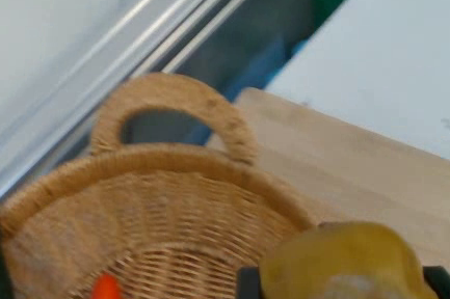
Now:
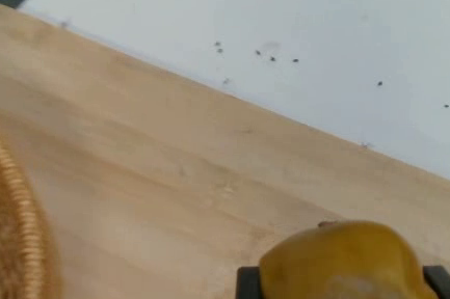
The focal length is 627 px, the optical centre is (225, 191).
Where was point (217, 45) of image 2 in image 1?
[445, 121]
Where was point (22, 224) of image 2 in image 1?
hidden
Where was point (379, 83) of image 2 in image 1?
out of view
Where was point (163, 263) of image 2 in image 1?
out of view
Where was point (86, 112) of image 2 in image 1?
[338, 180]
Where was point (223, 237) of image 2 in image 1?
out of view
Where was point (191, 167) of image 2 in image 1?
[438, 231]
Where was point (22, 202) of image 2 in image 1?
hidden
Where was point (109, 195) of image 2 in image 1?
hidden
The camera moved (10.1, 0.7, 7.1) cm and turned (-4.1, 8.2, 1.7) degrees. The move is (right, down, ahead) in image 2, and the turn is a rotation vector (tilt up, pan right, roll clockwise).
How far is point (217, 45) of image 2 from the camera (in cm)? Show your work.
Same point in image 1: (445, 121)
Lens distortion: small
Without the rotation = (445, 121) rotated by (4.1, -8.2, -1.7) degrees = (347, 74)
Disparity in x = 347 − 217 = 130 px
Pixels from centre = 347 − 225 = 122 px
Depth = (focal length × move right − pixels from centre × move ahead) ÷ disparity = (627 × 10.1 − 122 × 7.1) ÷ 130 = (6332.7 − 866.2) ÷ 130 = 5466.5 ÷ 130 = 42.0 cm
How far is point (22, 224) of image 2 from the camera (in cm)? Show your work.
Same point in image 1: hidden, so can't triangulate
Depth ≈ 27.3 cm
